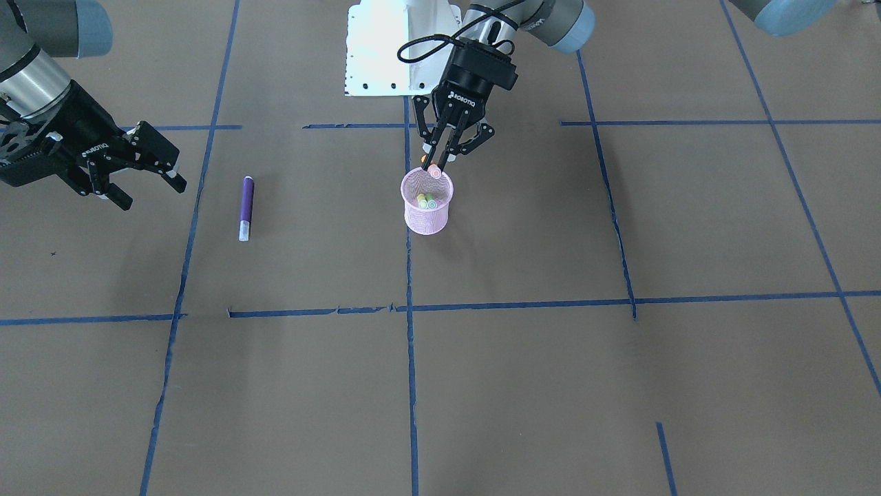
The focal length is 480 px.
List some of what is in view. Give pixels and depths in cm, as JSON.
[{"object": "purple highlighter pen", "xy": [248, 191], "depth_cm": 90.8}, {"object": "pink mesh pen holder", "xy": [427, 205], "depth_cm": 80.5}]
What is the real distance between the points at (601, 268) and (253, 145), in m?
0.72
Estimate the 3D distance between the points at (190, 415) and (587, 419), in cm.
63.3
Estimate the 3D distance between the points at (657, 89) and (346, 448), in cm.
97.9
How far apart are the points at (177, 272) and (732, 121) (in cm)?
116.4
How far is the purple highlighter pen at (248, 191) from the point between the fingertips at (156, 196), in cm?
24.2
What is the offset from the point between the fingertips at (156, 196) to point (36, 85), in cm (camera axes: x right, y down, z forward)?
-2.8, -9.8, -16.7
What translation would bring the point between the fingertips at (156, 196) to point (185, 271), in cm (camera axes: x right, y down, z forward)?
-5.3, 11.3, 17.3
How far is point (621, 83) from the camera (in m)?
1.07
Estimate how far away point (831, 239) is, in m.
0.93
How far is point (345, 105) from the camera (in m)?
1.01
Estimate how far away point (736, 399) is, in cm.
79.2
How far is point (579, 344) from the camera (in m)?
0.82
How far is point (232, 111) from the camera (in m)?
0.99
